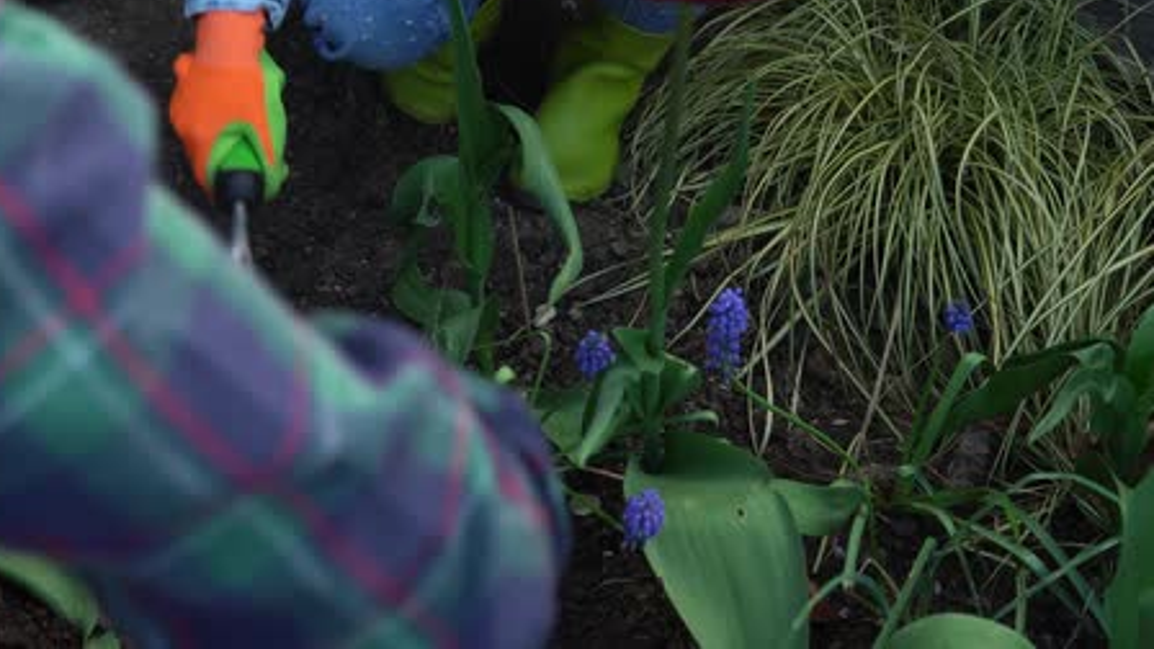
The distance between the lens and the orange gardening glove @ (230, 101) is 2.34 meters.
The estimated depth of the green rubber boot @ (596, 101) from the camera is 2.64 meters.
Along the camera's viewing axis, the green leaf @ (470, 91) is 2.16 meters out.
Of the two, the surface at (271, 233) and the surface at (253, 475), the one nearest the camera is the surface at (253, 475).
The range from the camera to the surface at (995, 199) is 2.54 meters.
Relative to the camera, the surface at (336, 258) sits at a depth of 2.61 meters.
The green leaf @ (470, 91) lies at a distance from the green rubber boot @ (596, 101) of about 0.50 meters.
